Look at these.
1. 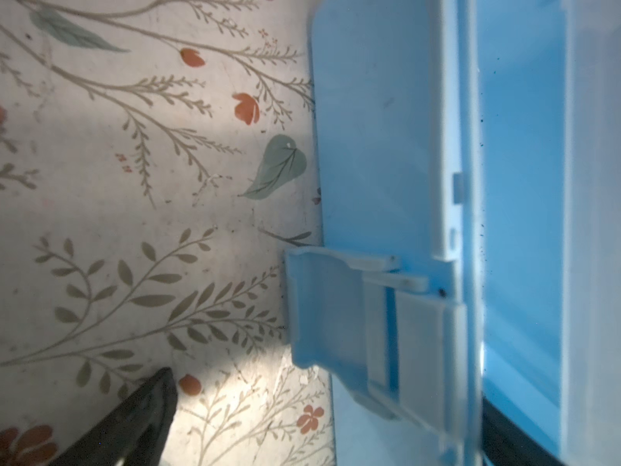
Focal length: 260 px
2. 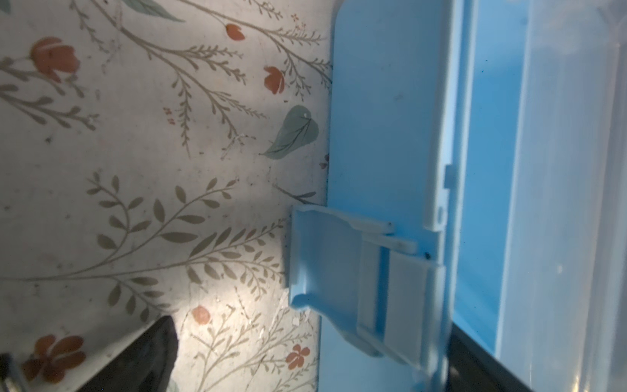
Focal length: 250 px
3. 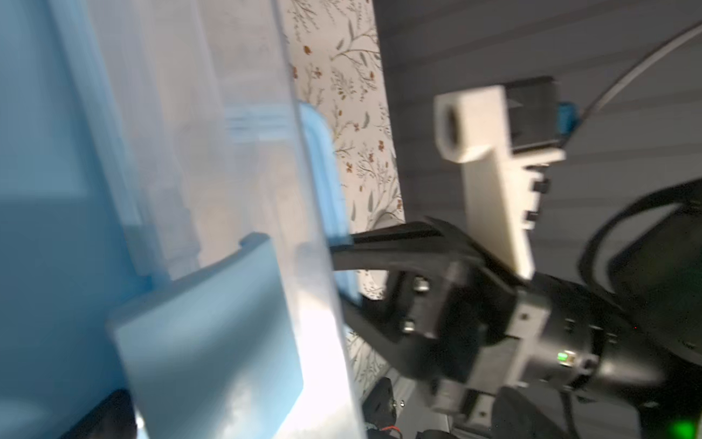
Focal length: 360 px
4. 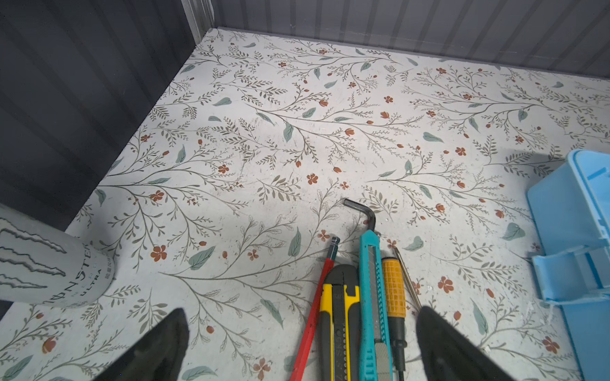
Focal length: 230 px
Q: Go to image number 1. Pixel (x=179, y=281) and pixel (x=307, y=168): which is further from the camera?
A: pixel (x=307, y=168)
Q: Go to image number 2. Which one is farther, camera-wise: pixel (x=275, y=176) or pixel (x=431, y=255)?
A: pixel (x=275, y=176)
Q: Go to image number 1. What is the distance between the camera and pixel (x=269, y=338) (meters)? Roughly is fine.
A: 0.12
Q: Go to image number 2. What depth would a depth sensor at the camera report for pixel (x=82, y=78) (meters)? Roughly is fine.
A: 0.08
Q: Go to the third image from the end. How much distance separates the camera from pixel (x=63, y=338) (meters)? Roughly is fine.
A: 0.09
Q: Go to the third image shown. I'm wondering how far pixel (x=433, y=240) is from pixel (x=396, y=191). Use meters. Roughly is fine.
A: 0.39
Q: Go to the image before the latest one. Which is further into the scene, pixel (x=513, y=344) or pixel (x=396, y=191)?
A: pixel (x=396, y=191)
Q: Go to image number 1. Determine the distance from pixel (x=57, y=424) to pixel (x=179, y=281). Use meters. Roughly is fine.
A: 0.05
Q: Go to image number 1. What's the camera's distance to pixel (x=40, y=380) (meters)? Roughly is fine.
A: 0.08
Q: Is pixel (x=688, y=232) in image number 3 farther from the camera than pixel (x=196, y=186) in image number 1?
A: yep
